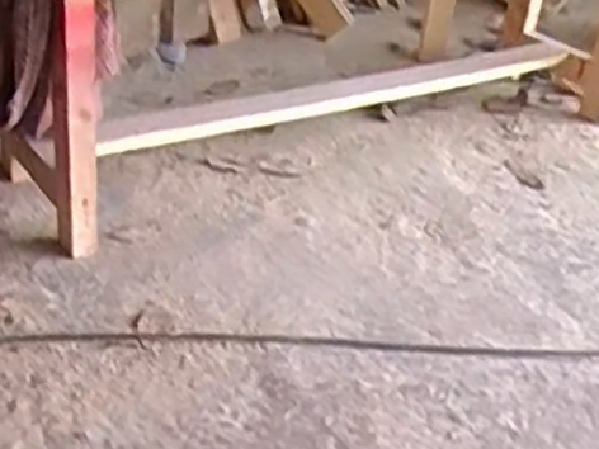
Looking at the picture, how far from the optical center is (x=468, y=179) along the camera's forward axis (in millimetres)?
1642

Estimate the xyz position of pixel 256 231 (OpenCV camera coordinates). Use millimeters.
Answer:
(-66, 11, 1403)

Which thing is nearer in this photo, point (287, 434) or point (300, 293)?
point (287, 434)

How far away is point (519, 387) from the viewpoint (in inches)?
45.05

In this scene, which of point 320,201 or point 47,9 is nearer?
point 47,9

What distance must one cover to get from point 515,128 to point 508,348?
778mm

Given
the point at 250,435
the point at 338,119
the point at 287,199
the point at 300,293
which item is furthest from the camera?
the point at 338,119

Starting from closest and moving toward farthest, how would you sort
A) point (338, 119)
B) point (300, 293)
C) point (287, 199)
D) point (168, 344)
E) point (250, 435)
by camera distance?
point (250, 435) → point (168, 344) → point (300, 293) → point (287, 199) → point (338, 119)

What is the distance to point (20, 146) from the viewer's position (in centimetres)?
129.2

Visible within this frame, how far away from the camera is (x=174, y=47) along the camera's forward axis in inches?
73.69

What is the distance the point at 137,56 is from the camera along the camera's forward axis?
5.807ft

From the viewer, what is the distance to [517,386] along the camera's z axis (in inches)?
45.01

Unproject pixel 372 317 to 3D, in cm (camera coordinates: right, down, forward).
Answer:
(10.0, 12.8, 124.8)

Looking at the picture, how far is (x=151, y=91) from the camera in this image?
5.922 feet

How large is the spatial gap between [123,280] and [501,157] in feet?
2.737

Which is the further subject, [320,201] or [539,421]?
[320,201]

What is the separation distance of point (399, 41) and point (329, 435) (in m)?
1.384

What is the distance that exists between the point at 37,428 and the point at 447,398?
48.3 centimetres

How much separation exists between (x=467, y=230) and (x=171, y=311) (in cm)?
53.1

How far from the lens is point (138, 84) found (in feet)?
5.817

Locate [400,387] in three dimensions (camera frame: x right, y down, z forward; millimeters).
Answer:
(125, 201, 1129)

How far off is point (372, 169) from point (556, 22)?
1.152 metres

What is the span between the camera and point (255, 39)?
2058 millimetres
